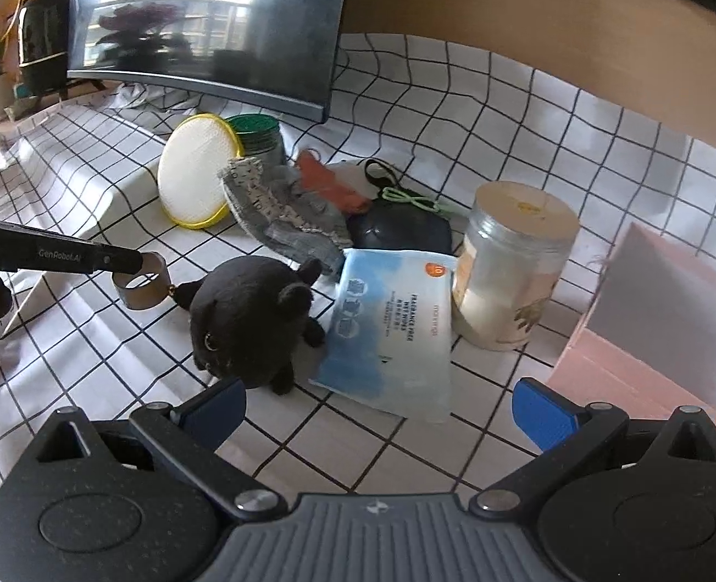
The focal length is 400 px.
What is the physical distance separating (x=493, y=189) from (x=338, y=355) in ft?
0.501

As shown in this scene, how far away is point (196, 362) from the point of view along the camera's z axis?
247 millimetres

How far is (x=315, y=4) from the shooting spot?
1.025 ft

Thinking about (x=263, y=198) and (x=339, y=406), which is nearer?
(x=339, y=406)

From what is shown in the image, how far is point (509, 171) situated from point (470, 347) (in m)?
0.218

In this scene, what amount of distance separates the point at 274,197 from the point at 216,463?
29.2 centimetres

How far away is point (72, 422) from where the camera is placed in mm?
69

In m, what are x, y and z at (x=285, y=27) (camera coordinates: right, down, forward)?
(-0.076, -0.263, 0.342)

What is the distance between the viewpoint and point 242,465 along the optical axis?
0.211 m

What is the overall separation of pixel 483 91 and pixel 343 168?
0.172 m

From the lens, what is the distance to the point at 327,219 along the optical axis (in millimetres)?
354

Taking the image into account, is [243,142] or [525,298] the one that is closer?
[525,298]

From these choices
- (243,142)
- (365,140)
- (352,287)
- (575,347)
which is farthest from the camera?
(365,140)

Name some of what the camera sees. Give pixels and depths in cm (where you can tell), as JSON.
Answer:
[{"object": "ring", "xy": [144, 282]}, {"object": "green cord", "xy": [424, 203]}, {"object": "round black plush cat toy", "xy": [249, 317], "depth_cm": 21.2}, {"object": "tan lid", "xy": [528, 210], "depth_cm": 24.7}, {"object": "desk", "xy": [114, 364], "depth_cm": 25.0}, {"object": "folded grey knitted cloth", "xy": [284, 215], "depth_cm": 32.6}]

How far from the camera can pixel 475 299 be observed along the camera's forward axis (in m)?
0.271

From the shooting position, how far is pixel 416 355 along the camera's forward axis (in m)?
0.260

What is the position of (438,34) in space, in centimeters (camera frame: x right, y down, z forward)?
(8.6, -28.3, 37.9)

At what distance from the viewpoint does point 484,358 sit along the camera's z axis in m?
0.281
